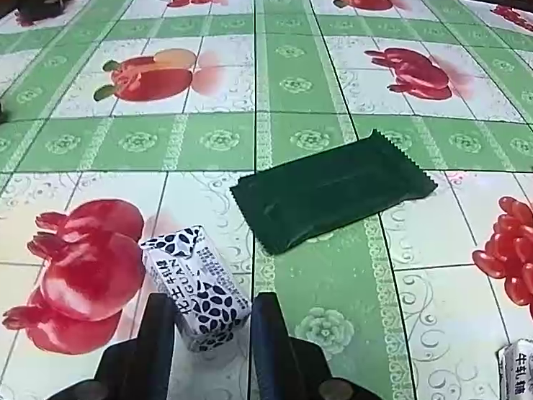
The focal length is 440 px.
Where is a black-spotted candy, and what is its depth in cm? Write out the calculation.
Pixel: (194, 285)
Edges: (171, 298), (228, 269)
Span in pixels = sqrt((228 - 171)**2 + (298 - 269)**2) = 64 px
Actual span ~ 1.9 cm
Distance = focal length * actual span / span in pixels = 440 * 1.9 / 64 = 13.1 cm
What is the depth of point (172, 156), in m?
0.253
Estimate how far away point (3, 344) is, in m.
0.163
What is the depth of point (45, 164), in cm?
25.5
